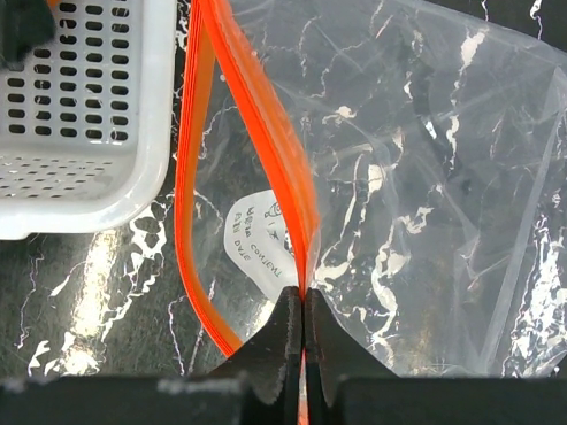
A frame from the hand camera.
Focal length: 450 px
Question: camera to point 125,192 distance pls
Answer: About 204 mm from the camera.

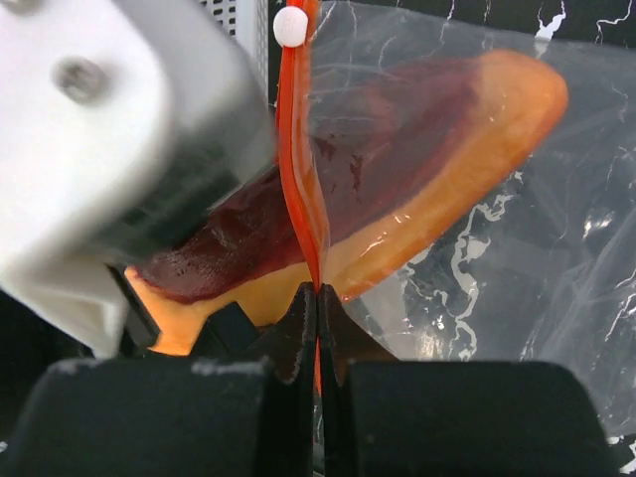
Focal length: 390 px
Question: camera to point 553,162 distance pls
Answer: About 272 mm from the camera.

